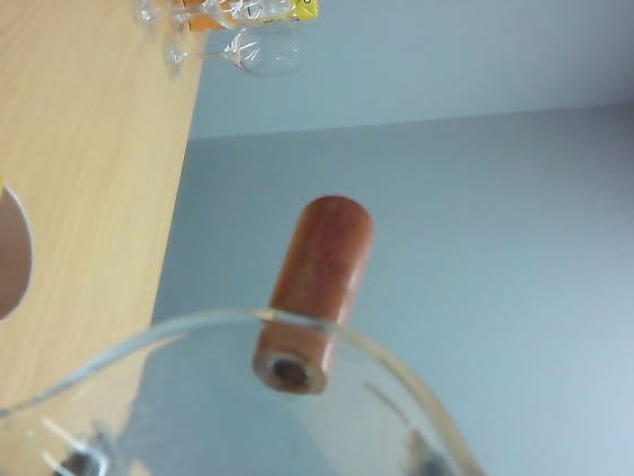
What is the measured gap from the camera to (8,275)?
28.3cm

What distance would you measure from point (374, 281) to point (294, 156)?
767 millimetres

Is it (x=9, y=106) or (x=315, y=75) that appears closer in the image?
(x=9, y=106)

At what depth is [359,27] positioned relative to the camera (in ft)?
6.413

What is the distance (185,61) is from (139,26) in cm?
17.7

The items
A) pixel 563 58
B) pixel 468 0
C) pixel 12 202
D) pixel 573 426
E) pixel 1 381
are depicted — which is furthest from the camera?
pixel 563 58

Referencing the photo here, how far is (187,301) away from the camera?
1.922 metres

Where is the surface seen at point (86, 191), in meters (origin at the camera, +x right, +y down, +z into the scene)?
(-0.240, -0.049, 0.532)

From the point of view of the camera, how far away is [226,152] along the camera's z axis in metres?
2.403

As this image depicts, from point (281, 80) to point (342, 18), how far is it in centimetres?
37.9

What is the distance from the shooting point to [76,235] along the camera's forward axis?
19.95 inches

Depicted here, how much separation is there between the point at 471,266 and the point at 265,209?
2.828 feet

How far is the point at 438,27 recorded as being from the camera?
1.937 m

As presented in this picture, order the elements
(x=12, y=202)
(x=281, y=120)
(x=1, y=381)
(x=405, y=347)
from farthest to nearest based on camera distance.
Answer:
(x=281, y=120) > (x=405, y=347) > (x=1, y=381) > (x=12, y=202)

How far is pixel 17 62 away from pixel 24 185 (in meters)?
0.105

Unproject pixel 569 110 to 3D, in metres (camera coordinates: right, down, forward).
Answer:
(1.070, -0.540, 2.182)

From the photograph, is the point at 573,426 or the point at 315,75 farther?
the point at 315,75

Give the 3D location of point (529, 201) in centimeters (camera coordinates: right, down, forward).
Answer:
(79.9, -13.7, 193.4)

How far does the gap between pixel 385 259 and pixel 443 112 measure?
792 millimetres

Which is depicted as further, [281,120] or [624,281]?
[281,120]

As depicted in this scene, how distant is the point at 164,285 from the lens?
1.986 m

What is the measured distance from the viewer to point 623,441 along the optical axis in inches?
54.92

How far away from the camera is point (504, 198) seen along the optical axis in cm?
195.9
